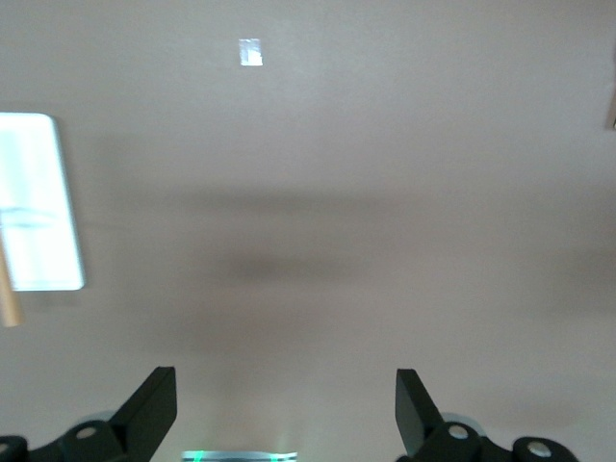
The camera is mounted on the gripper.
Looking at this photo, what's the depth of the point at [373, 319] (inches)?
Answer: 23.1 in
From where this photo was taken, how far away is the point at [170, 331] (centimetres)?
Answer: 57.0 cm
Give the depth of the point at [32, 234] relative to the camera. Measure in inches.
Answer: 20.0 in
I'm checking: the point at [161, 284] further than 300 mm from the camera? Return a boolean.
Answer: true
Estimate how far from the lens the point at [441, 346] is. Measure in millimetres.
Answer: 612 mm
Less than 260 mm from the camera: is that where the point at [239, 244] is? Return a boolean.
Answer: false
